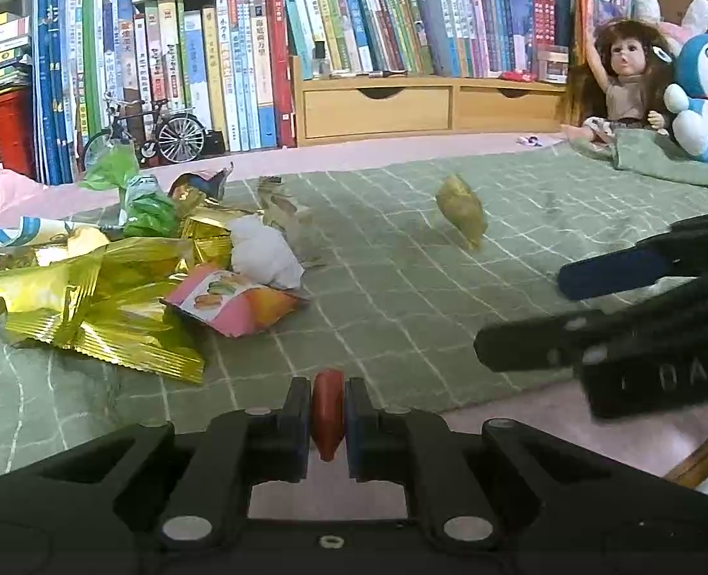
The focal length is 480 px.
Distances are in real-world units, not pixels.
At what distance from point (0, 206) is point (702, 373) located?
2.054 feet

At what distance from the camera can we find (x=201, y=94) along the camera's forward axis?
59.7cm

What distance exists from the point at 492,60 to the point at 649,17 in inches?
13.36

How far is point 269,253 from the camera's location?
0.273 metres

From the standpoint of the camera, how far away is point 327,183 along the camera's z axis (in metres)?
0.463

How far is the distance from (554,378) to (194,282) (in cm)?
17.5

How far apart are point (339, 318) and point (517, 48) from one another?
0.701 m

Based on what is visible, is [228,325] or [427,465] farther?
[228,325]

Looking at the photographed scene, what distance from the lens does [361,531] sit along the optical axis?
0.199 ft

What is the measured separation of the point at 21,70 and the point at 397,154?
1.594 feet

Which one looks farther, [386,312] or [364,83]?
[364,83]

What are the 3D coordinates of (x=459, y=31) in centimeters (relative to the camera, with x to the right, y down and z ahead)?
(16.7, -39.4, 65.6)

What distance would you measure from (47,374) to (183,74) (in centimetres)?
51.8

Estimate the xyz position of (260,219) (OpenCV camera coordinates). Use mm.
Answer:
(-58, -42, 291)

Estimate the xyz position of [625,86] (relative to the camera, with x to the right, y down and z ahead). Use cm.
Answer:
(43.6, -31.3, 62.6)

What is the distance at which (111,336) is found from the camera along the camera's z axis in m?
0.192

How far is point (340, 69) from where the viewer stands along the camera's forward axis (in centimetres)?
66.6

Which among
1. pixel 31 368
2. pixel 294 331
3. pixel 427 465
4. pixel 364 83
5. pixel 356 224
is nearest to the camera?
pixel 427 465

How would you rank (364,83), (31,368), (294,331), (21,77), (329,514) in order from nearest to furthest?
(329,514), (31,368), (294,331), (21,77), (364,83)

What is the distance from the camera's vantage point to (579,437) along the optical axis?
0.583ft

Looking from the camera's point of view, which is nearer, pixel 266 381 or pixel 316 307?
pixel 266 381

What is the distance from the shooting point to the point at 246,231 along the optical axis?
11.04 inches

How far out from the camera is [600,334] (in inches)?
4.76
